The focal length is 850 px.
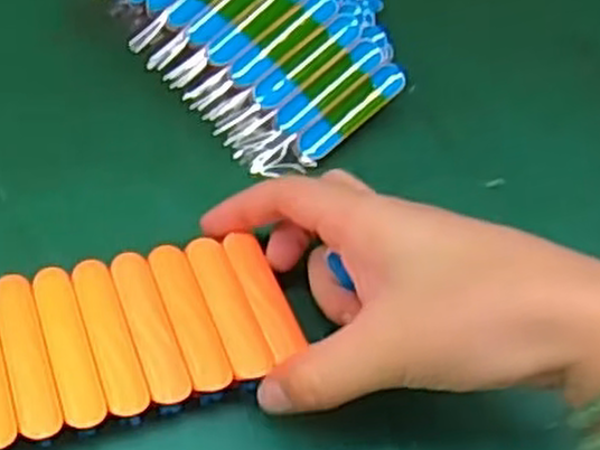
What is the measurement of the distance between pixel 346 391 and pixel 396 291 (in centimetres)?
3.6

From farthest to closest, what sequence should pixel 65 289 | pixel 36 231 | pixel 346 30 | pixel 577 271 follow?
pixel 346 30 → pixel 36 231 → pixel 65 289 → pixel 577 271

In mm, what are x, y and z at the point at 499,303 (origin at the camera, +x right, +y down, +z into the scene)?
(60, 24, 271)

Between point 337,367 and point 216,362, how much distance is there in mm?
50

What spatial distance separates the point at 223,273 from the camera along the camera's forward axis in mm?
334

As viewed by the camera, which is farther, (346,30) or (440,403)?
(346,30)

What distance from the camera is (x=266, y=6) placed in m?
0.403

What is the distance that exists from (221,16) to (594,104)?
7.50 inches

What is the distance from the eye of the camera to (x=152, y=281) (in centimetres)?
32.7

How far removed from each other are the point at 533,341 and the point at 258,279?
109mm

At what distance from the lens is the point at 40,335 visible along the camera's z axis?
0.995 ft

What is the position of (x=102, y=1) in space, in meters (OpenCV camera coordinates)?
(-0.102, -0.116, 0.423)

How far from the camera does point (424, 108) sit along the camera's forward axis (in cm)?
43.4

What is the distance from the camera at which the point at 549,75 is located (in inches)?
17.88

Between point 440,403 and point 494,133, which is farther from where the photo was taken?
point 494,133

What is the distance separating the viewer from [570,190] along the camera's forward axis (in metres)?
0.414

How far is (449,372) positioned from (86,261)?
144 mm

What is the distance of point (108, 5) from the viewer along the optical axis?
16.60 inches

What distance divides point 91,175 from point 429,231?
0.539 feet

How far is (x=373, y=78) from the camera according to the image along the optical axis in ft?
1.324

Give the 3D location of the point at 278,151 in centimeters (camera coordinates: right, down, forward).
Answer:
(-1.1, -3.4, 38.9)

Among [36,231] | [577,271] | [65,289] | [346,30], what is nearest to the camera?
[577,271]

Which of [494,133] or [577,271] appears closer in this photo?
[577,271]
